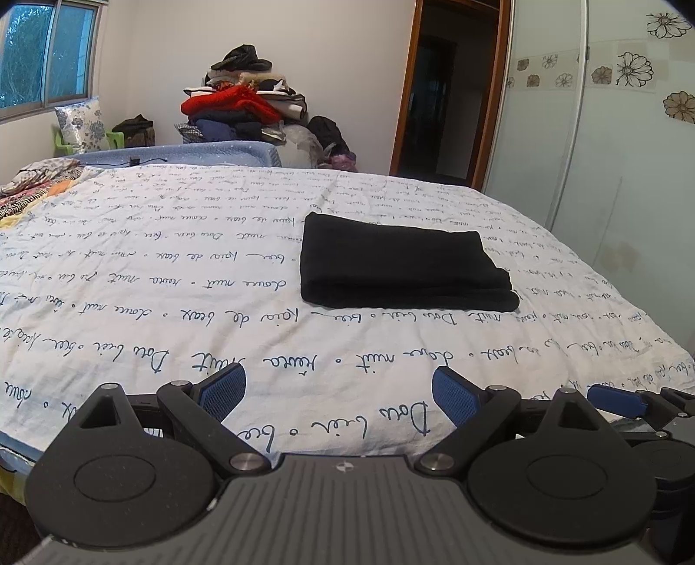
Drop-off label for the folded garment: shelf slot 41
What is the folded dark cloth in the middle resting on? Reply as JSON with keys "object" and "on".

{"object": "folded dark cloth", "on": "white bed sheet with writing"}

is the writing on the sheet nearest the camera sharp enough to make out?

Yes, fairly sharp

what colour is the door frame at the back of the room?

The door frame is brown.

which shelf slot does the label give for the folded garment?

The label gives shelf slot 41.

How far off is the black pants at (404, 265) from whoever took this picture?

39.0 cm.

